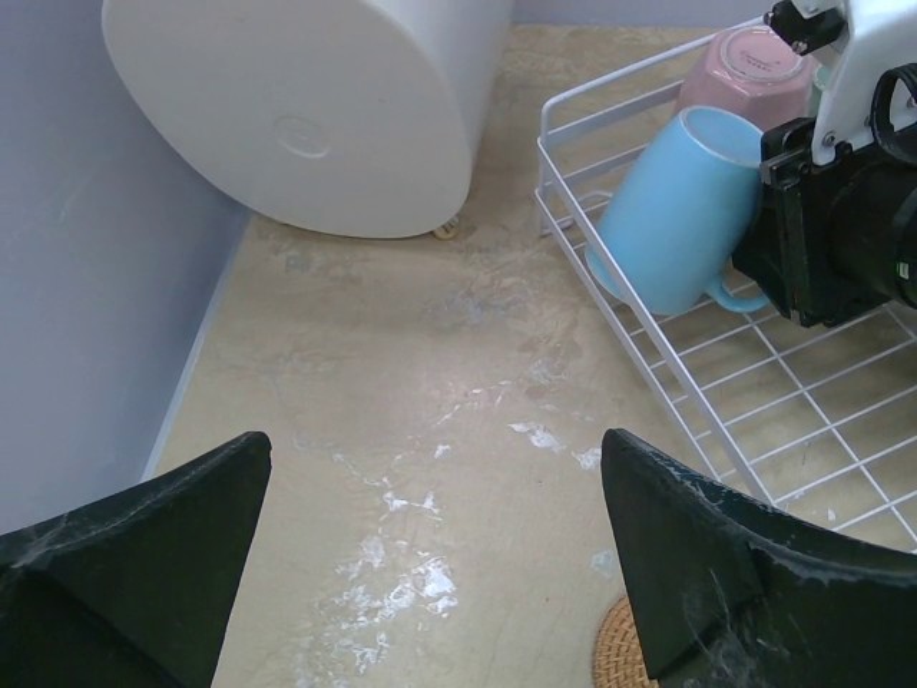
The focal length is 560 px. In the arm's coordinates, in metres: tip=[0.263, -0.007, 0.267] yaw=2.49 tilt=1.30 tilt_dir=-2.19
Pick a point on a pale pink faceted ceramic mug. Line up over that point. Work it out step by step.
Pale pink faceted ceramic mug: at (750, 75)
Spot straight below the gripper: (493, 554)
Error right in the image: about 0.164 m
Error up in the image: about 0.238 m
Image right, in the arm's axes = (cos(yaw), sin(yaw)) = (cos(2.49), sin(2.49)) = (-0.795, 0.606)
Image up, in the arm's axes = (-sin(yaw), cos(yaw)) = (-0.606, -0.795)
Move = error right * image right + error up * image up = 0.164 * (-0.795, 0.606) + 0.238 * (-0.606, -0.795) = (-0.275, -0.090) m
Target = tip + move = (0.263, -0.007) + (-0.275, -0.090) = (-0.012, -0.097) m
Length of the move = sqrt((-0.275)^2 + (-0.090)^2) = 0.289 m
Lined up to begin with (within 0.02 m)? 0.289 >= 0.02, so no
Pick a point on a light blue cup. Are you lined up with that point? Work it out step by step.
Light blue cup: at (679, 214)
Spot straight below the gripper: (493, 554)
Error right in the image: about 0.117 m
Error up in the image: about 0.161 m
Image right, in the arm's axes = (cos(yaw), sin(yaw)) = (cos(2.49), sin(2.49)) = (-0.795, 0.606)
Image up, in the arm's axes = (-sin(yaw), cos(yaw)) = (-0.606, -0.795)
Move = error right * image right + error up * image up = 0.117 * (-0.795, 0.606) + 0.161 * (-0.606, -0.795) = (-0.191, -0.057) m
Target = tip + move = (0.263, -0.007) + (-0.191, -0.057) = (0.072, -0.064) m
Length of the move = sqrt((-0.191)^2 + (-0.057)^2) = 0.199 m
Lined up (within 0.02 m)? 0.199 >= 0.02, so no
